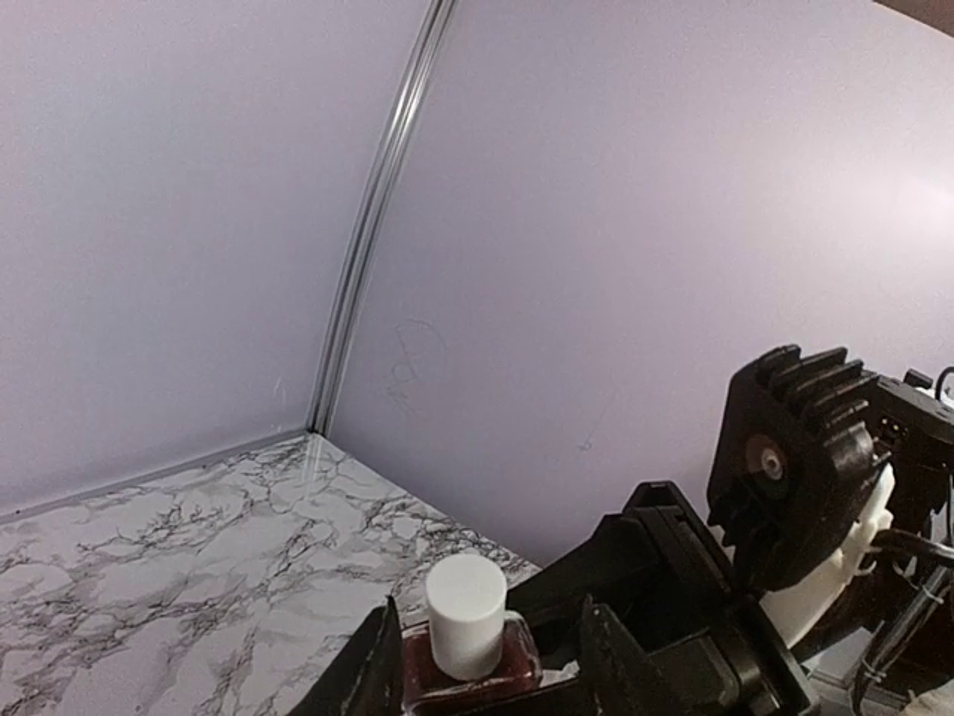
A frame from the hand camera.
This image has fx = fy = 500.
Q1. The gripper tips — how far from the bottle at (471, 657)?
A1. Roughly 1 cm.

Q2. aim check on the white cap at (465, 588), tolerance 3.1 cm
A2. Yes

